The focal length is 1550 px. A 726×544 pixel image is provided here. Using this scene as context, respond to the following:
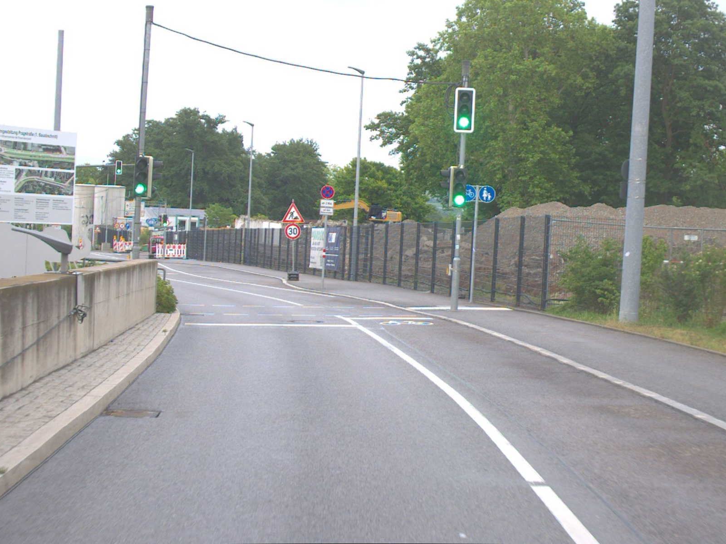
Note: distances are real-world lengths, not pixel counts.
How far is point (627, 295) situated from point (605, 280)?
1.31m

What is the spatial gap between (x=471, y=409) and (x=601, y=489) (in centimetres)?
456

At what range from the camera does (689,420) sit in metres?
13.6

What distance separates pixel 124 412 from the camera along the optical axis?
13.5 m

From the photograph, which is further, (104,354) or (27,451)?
(104,354)

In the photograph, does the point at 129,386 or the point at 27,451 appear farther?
the point at 129,386

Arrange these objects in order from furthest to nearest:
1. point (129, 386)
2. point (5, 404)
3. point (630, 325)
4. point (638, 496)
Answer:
1. point (630, 325)
2. point (129, 386)
3. point (5, 404)
4. point (638, 496)

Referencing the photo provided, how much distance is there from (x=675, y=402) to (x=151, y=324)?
38.7ft

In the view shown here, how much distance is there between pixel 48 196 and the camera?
163 ft

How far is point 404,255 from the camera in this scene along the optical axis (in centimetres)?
5260

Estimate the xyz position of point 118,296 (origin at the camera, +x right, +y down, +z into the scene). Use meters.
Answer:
(-3.11, 0.31, 19.81)

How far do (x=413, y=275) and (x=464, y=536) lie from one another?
42703mm

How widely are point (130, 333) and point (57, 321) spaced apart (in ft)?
21.4

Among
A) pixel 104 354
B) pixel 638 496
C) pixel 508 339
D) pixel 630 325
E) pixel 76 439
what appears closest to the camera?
pixel 638 496

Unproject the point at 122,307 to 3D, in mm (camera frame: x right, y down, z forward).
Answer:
(-3161, 466, 20397)

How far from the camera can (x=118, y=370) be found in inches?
645

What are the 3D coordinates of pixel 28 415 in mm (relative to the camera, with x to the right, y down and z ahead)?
(-2562, 1088, 11904)

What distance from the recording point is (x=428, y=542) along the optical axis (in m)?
7.95

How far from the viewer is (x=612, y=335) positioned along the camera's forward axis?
25.2 meters

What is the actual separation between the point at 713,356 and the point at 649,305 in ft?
25.4

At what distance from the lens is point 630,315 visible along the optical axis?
1082 inches

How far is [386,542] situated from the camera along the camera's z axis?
7948mm

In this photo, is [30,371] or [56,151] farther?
[56,151]
